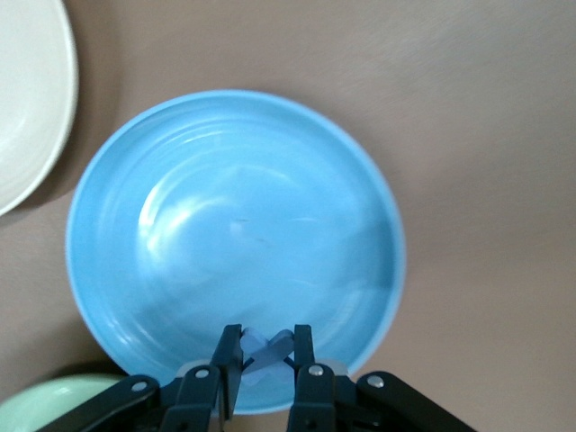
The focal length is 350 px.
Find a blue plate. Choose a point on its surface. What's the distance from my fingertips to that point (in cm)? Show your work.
Where the fingertips would meet: at (267, 344), depth ≈ 16.4 cm
Blue plate: at (229, 207), depth ≈ 21.8 cm
Forward = object depth - fingertip depth = 21.8 - 16.4 = 5.4 cm
Right of the fingertips ≈ -2.7 cm
Down from the fingertips ≈ -6.6 cm
Straight-line distance = sqrt(forward^2 + right^2 + down^2) = sqrt(5.4^2 + (-2.7)^2 + (-6.6)^2) = 8.9 cm
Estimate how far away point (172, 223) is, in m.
0.220
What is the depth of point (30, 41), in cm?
20.2
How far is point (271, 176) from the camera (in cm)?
21.3
